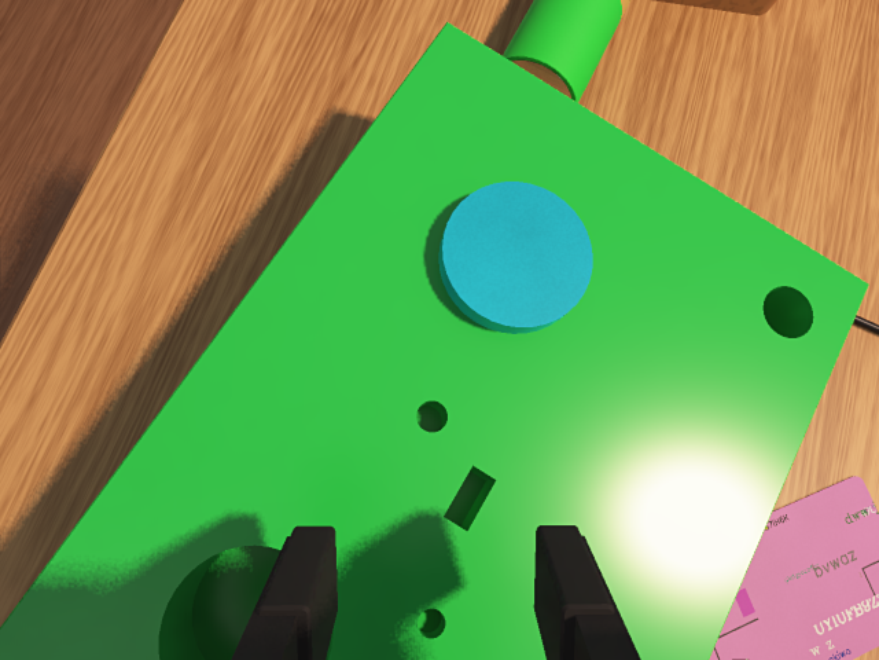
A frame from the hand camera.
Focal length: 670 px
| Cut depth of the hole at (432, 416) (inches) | 0.4 inches |
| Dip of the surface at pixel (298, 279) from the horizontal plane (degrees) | 0° |
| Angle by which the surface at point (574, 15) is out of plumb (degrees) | 88° |
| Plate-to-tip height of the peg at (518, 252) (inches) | 0.3 inches |
